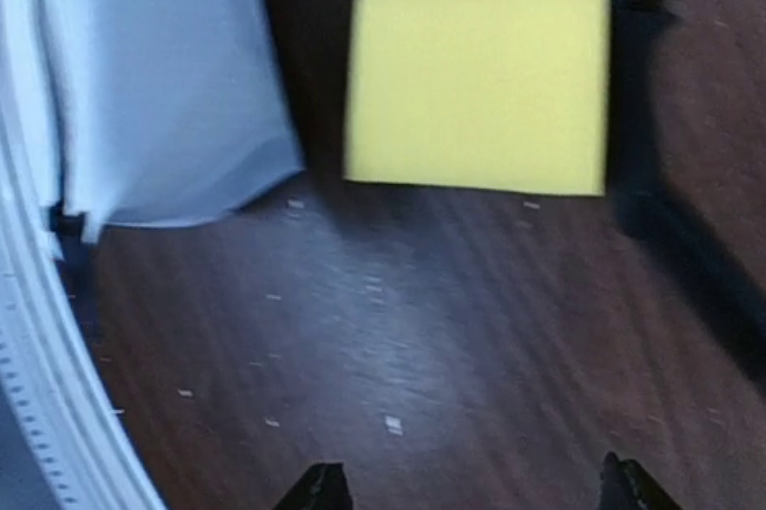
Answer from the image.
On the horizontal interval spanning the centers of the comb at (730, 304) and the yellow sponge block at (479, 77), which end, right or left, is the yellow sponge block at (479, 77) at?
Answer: left
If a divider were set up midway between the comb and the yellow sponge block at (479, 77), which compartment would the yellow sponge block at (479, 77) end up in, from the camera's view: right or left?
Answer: left
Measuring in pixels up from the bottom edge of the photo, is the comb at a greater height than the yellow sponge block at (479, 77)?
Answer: no
